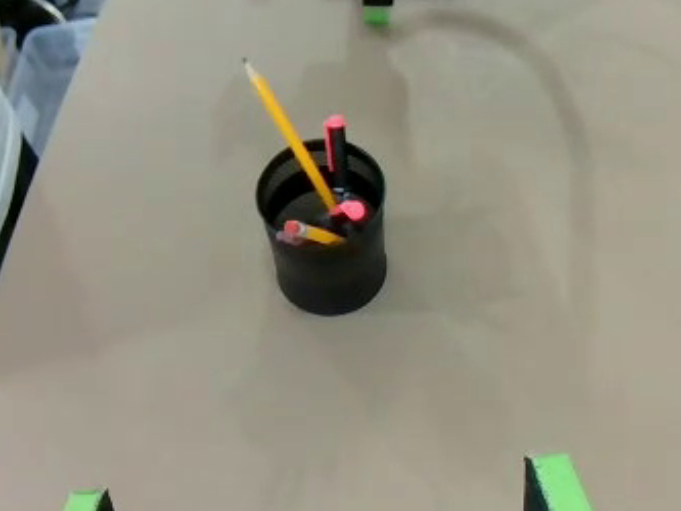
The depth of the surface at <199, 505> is 469 mm.
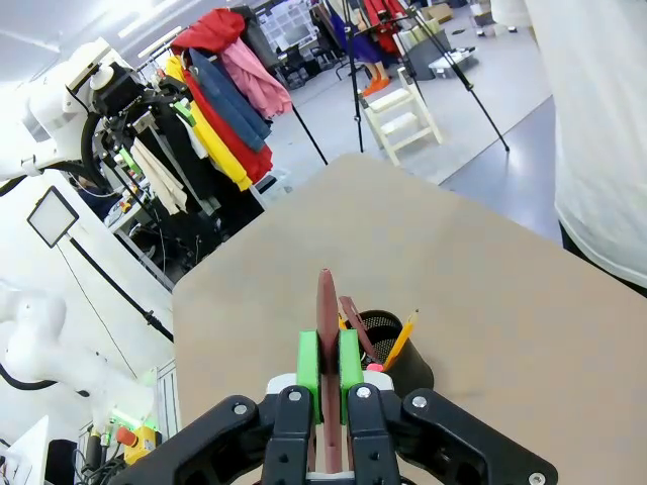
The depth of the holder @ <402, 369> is 336 mm.
